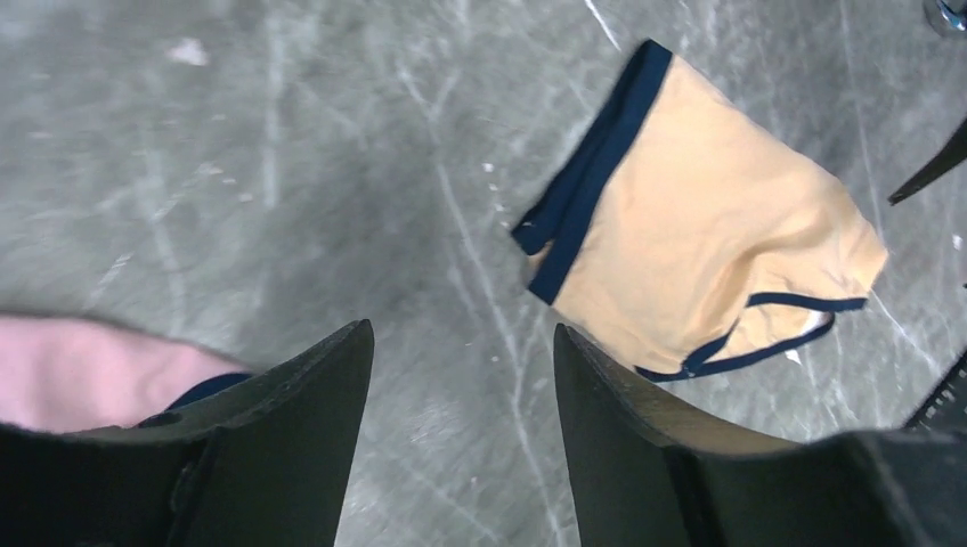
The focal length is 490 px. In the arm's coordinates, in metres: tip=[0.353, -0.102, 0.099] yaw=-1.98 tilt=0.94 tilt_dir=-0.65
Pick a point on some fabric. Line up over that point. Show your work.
Fabric: at (699, 242)
Spot straight below the gripper: (411, 316)
Gap right in the image ≈ 0.155 m
Gap up in the image ≈ 0.040 m
Image right, in the arm's axes = (cos(yaw), sin(yaw)) = (cos(-1.98), sin(-1.98)) = (-0.398, -0.917)
Image up, in the arm's axes = (-sin(yaw), cos(yaw)) = (0.917, -0.398)
Move = gap right · image right + gap up · image up = 0.155 · (-0.398, -0.917) + 0.040 · (0.917, -0.398) = (-0.025, -0.158) m
Goal = tip + move = (0.353, -0.102) + (-0.025, -0.158) = (0.328, -0.260) m
Length of the move = √((-0.025)² + (-0.158)²) = 0.160 m
Lined up before moving (within 0.02 m)? 0.160 ≥ 0.02, so no
